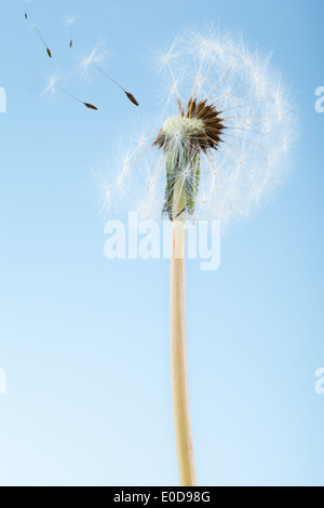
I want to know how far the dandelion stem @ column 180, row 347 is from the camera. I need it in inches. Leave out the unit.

9

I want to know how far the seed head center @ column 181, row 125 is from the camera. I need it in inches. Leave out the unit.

9

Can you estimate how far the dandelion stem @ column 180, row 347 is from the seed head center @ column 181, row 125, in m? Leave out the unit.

0.05

